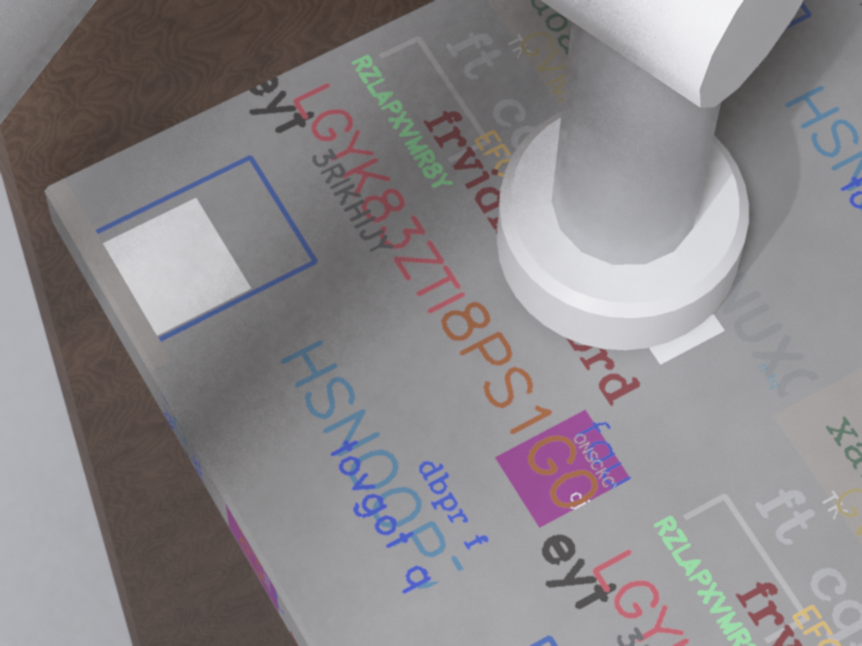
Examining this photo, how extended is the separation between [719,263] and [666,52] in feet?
0.57

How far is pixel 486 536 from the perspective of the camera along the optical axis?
0.94 meters

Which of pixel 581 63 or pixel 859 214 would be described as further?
pixel 859 214

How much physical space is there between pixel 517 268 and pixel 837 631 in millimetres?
173

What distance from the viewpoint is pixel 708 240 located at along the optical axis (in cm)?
94.9

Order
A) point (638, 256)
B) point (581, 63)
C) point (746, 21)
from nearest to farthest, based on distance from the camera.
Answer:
point (746, 21) → point (581, 63) → point (638, 256)

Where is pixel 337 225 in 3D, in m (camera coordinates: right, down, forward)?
(-0.035, -0.037, 0.989)

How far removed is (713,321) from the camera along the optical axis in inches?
38.32

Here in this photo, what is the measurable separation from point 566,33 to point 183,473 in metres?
0.37

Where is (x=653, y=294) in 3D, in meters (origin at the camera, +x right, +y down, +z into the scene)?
(0.080, -0.010, 0.939)

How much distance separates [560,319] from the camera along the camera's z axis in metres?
0.95

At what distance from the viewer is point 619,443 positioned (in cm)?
95.1

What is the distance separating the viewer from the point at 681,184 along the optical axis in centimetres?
89.9

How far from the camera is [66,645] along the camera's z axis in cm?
172.2

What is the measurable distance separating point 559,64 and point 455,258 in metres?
0.10

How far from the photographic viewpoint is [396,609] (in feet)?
3.03

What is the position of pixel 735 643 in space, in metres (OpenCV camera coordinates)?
(0.107, 0.112, 0.919)

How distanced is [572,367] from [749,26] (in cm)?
20.8

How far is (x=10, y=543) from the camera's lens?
1752mm

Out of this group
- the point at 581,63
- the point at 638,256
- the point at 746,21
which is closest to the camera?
the point at 746,21

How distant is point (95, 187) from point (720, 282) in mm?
240

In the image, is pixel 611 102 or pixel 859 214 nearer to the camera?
pixel 611 102
